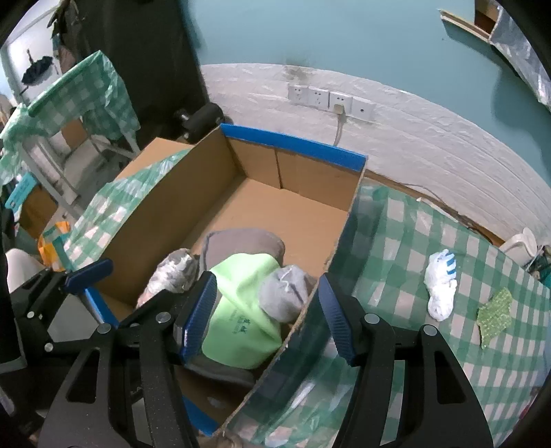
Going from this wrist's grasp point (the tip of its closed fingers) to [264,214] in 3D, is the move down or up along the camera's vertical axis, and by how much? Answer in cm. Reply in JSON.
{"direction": "up", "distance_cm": 4.9}

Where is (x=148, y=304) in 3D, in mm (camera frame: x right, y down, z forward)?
(-77, 53, 117)

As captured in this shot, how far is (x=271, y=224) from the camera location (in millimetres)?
319

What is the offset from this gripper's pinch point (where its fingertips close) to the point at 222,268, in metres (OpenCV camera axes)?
(-0.049, 0.013, 0.096)

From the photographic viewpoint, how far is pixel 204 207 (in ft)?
1.119

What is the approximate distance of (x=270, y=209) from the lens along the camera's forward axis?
0.333 metres

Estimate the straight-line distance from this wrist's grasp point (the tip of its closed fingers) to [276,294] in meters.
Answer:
0.069

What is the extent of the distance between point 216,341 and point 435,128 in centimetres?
79.6

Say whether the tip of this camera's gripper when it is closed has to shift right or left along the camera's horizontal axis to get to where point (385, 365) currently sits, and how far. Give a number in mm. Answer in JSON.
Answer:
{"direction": "right", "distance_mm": 37}

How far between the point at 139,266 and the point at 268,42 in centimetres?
81.3

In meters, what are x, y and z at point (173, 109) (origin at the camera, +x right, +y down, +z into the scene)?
(-0.447, -0.548, 0.849)

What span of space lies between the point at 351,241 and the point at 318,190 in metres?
0.088

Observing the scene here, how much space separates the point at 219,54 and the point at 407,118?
2.651 feet

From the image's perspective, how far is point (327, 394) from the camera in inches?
6.87

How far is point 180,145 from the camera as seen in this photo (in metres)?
0.463

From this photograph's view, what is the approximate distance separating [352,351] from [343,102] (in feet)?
2.572

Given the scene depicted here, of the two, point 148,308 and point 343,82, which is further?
point 343,82

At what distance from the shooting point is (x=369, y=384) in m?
0.043

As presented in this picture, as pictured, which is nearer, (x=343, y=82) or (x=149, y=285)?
(x=149, y=285)

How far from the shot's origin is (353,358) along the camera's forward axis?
61 mm

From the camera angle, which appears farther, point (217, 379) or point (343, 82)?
point (343, 82)

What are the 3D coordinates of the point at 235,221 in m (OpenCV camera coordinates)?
(-0.049, -0.003, 0.332)

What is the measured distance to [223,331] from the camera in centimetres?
19.0

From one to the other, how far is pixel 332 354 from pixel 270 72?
0.891 metres

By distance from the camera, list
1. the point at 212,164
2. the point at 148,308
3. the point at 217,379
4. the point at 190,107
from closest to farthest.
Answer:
1. the point at 148,308
2. the point at 217,379
3. the point at 212,164
4. the point at 190,107

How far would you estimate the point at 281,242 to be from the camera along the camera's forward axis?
29.1 centimetres

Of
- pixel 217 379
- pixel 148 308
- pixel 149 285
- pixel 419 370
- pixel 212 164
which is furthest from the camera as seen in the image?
pixel 212 164
